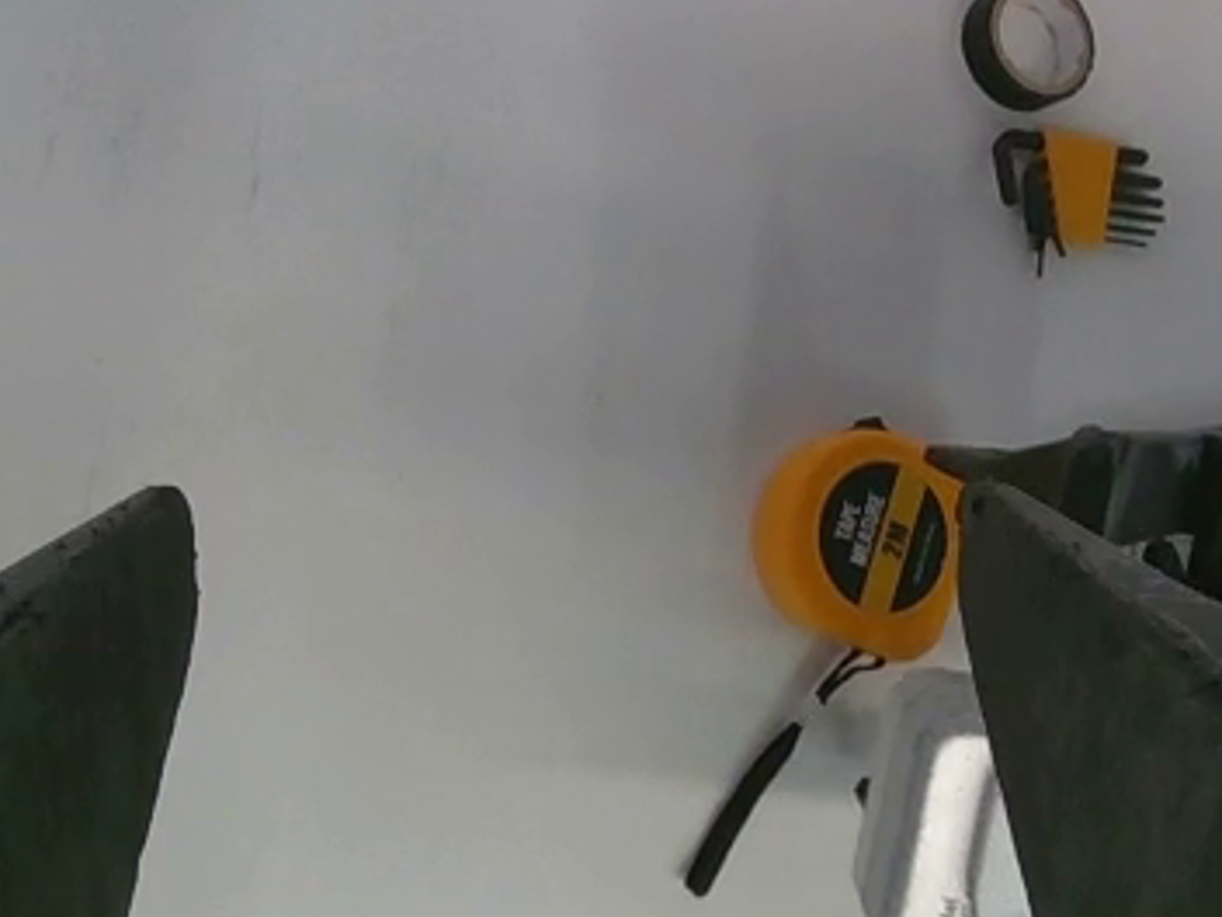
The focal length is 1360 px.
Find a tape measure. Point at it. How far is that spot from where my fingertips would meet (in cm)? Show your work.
Where the fingertips would meet: at (573, 519), depth ≈ 14.9 cm
Tape measure: at (855, 522), depth ≈ 36.4 cm
Forward = object depth - fingertip depth = 36.4 - 14.9 = 21.5 cm
Right of the fingertips ≈ 7.3 cm
Down from the fingertips ≈ 2.8 cm
Total distance = √(forward² + right² + down²) = √(21.5² + 7.3² + 2.8²) = 22.9 cm
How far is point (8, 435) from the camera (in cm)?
31.0
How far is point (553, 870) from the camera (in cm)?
34.3
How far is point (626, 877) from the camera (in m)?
0.349
